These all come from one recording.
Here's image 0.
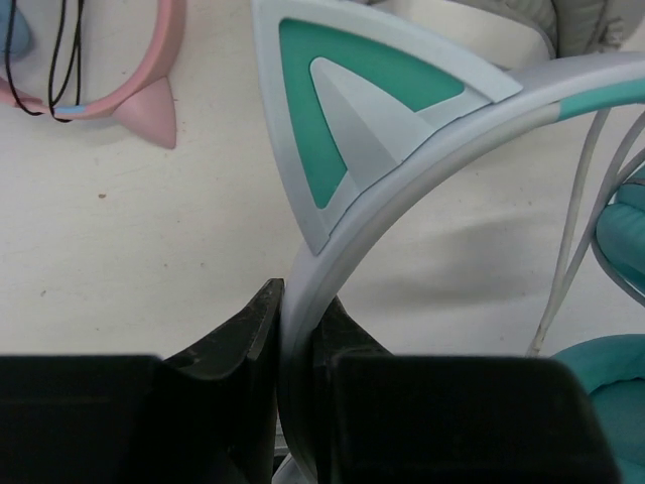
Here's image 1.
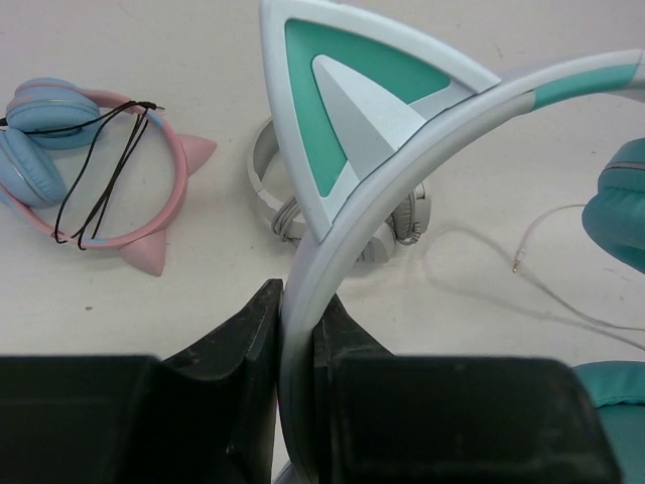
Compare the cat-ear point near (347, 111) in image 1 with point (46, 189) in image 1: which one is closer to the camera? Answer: The cat-ear point near (347, 111) in image 1 is nearer the lens.
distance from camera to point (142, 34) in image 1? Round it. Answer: The depth is 51 centimetres.
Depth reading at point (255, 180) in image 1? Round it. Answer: About 41 centimetres.
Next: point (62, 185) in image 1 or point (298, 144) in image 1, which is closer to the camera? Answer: Point (298, 144) in image 1, I think.
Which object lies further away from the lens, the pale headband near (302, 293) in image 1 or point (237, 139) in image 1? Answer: Point (237, 139) in image 1 sits farther back.
